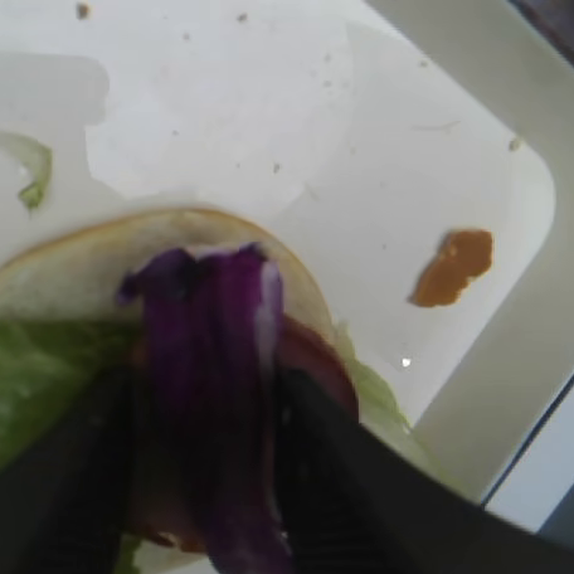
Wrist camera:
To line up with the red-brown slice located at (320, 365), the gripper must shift right.
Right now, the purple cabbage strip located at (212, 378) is 17 mm from the gripper tips.
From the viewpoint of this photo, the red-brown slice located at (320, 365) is 123 mm away.
